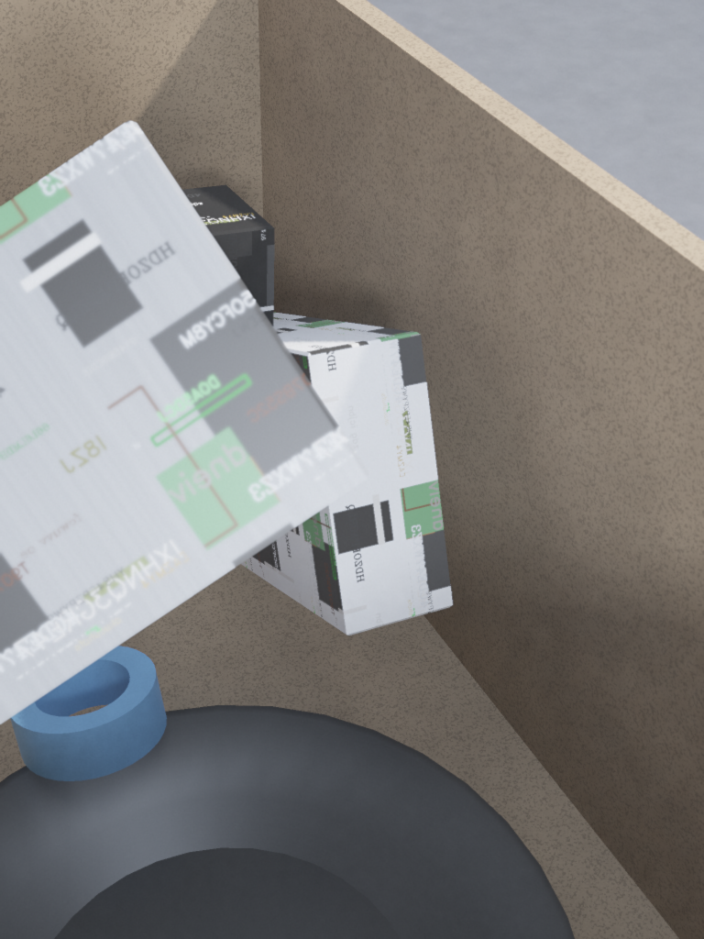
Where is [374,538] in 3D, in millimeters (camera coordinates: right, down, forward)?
(7, 20, 388)

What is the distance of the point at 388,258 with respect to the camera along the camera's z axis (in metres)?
0.454

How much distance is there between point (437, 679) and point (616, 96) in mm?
2090

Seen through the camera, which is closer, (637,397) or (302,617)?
(637,397)

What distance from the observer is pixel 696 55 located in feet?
8.328

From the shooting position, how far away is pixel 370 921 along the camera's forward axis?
0.415m

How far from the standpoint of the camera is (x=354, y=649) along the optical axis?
506 millimetres

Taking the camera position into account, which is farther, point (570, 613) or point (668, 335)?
point (570, 613)

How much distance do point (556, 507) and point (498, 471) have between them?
1.27 inches

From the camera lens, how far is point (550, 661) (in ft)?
1.437

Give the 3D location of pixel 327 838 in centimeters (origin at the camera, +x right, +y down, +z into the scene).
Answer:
(-0.8, 12.1, 43.4)

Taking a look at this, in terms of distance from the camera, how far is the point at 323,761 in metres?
0.446

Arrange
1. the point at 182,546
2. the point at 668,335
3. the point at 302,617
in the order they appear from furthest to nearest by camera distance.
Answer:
the point at 302,617 > the point at 668,335 > the point at 182,546

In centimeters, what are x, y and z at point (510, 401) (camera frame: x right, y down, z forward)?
(4.9, -2.1, 40.9)

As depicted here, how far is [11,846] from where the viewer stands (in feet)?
1.378

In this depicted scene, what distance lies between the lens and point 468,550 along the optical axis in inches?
18.38

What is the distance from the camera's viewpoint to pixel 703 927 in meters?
0.402

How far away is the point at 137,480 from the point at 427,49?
240mm

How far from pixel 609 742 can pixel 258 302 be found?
0.182 metres

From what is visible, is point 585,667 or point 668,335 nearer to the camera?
point 668,335

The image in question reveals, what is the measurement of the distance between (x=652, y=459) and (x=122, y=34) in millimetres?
248

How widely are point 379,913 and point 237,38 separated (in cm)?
31.2

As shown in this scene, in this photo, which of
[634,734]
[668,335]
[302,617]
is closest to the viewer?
[668,335]
